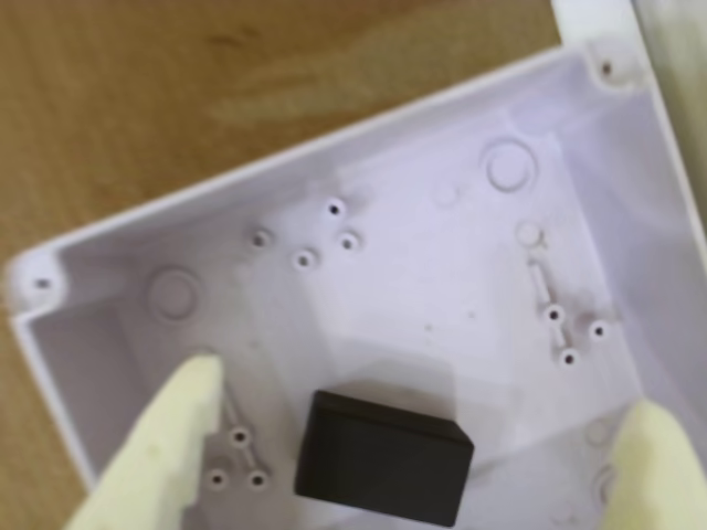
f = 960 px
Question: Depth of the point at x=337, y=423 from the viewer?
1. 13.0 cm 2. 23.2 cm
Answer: 2. 23.2 cm

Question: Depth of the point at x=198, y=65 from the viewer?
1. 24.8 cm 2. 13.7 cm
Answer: 1. 24.8 cm

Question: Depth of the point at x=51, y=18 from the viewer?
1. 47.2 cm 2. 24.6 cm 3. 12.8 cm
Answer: 2. 24.6 cm

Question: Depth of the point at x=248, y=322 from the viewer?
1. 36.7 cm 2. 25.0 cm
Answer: 2. 25.0 cm

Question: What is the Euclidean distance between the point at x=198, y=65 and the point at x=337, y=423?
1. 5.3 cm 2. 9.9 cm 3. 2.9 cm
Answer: 2. 9.9 cm

